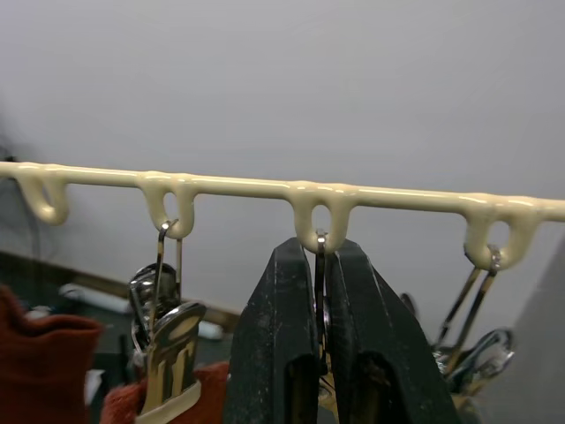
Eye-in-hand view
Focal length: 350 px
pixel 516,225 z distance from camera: 0.085 metres
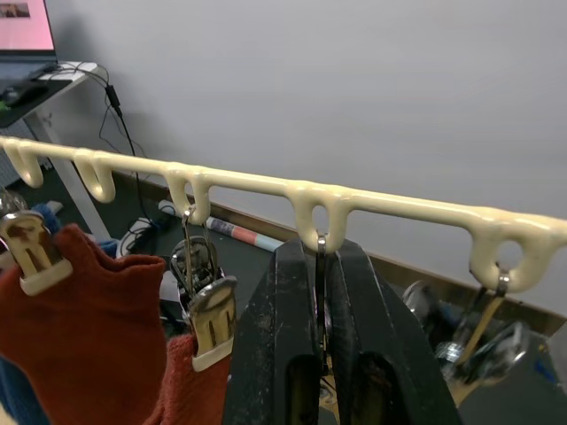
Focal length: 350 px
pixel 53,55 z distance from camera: 0.953 metres
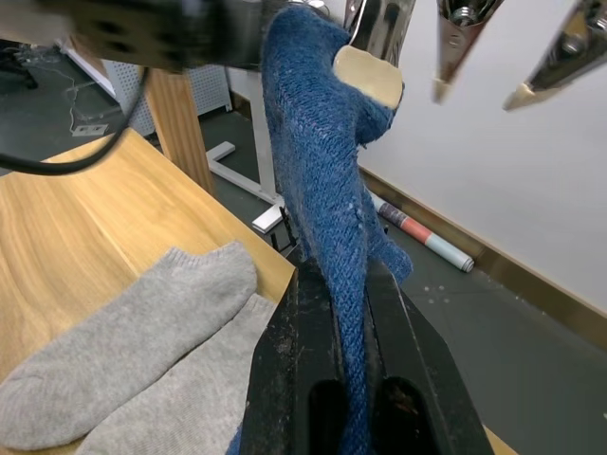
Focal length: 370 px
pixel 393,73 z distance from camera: 0.119 metres
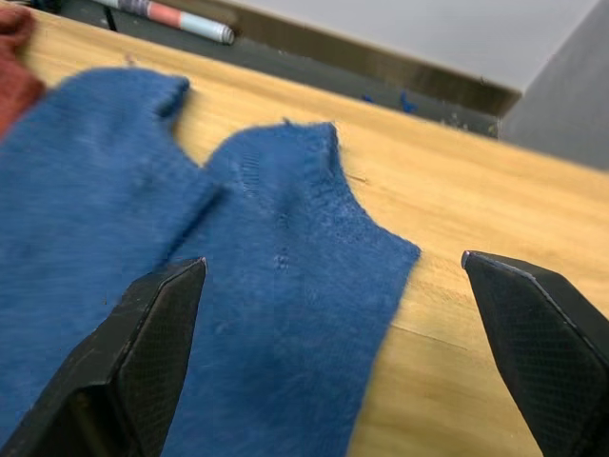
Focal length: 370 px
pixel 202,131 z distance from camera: 0.173 metres
